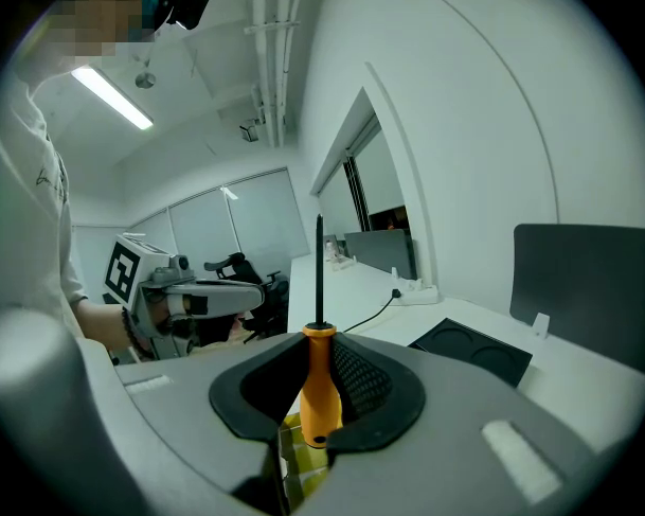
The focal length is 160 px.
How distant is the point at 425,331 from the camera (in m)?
0.39

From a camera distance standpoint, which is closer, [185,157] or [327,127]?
[327,127]

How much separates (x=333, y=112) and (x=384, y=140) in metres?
0.49

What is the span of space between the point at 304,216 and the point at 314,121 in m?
1.55

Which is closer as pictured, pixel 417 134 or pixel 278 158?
pixel 417 134

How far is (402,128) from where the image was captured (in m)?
0.53

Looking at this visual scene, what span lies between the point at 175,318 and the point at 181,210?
10.840 feet

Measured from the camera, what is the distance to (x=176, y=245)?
2297 mm

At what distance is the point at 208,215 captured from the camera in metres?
2.38

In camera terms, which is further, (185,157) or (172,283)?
(185,157)

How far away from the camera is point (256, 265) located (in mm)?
2676

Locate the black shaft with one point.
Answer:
[318, 268]

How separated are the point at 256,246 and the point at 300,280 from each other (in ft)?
5.59

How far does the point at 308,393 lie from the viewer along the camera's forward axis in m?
0.10

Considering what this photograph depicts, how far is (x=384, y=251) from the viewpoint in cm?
85.4

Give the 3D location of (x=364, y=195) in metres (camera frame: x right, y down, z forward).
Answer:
(0.385, -0.565, 1.370)

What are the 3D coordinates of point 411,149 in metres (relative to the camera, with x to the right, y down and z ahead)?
(0.374, -0.450, 0.545)

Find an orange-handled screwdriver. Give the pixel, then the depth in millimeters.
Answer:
(320, 395), 100 millimeters

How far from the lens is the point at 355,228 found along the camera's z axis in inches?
65.84
